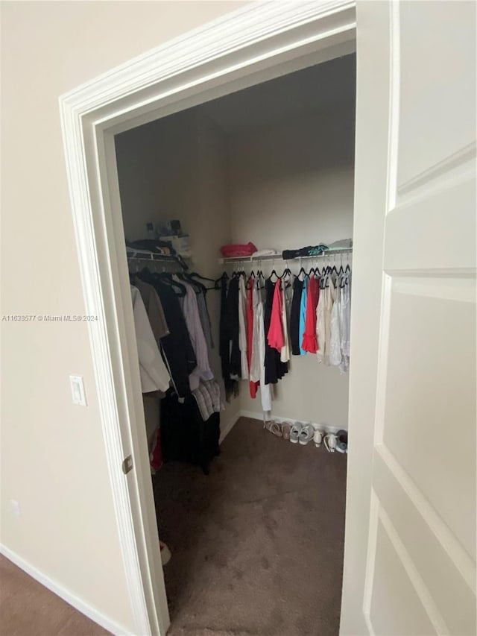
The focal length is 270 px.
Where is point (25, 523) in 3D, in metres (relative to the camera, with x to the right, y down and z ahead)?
(-1.11, 1.08, 1.39)

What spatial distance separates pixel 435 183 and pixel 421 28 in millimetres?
232

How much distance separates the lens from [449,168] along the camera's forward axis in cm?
37

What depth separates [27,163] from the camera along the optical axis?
2.88 ft

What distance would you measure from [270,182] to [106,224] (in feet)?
6.76

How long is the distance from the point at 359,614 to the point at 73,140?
155 cm

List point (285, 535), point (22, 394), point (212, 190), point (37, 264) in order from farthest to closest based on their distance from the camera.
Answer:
point (212, 190), point (285, 535), point (22, 394), point (37, 264)

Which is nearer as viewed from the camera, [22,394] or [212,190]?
[22,394]

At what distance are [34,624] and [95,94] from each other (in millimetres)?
2153

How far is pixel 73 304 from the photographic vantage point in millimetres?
893

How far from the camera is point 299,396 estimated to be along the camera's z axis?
8.69ft

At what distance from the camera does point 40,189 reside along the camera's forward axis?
87 centimetres

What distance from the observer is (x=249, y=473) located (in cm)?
210

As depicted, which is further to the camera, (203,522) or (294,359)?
(294,359)

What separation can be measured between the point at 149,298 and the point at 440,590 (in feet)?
5.49

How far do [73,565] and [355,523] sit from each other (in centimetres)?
135

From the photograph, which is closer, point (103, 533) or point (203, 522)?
point (103, 533)

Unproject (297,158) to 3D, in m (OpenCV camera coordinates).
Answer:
(0.52, -1.42, 2.37)

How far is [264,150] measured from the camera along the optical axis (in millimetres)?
2465

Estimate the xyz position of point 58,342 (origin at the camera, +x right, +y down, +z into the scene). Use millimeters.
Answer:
(-653, 89, 964)

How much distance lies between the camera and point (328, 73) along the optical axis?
177 centimetres

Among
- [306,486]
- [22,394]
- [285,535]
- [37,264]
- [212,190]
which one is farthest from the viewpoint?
[212,190]

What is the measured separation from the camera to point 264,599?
1.27 metres
